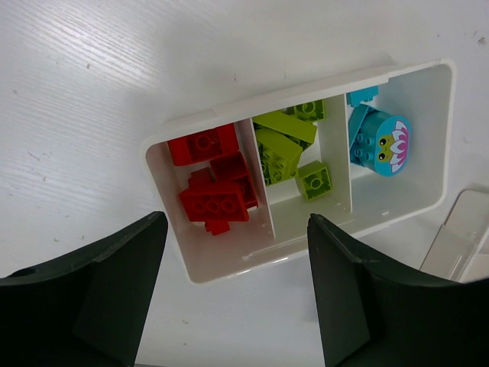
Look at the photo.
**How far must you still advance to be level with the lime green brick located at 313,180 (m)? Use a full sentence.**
The forward distance from the fingertips along the gripper's axis to the lime green brick located at 313,180 is 0.132 m.

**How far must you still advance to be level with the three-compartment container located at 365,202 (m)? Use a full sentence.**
The forward distance from the fingertips along the gripper's axis to the three-compartment container located at 365,202 is 0.112 m.

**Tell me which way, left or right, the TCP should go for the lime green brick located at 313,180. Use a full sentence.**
For alignment with the lime green brick located at 313,180, the direction of travel is right.

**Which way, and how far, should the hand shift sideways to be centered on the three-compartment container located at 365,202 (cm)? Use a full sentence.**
The side offset from the fingertips to the three-compartment container located at 365,202 works out to 13.7 cm to the right.

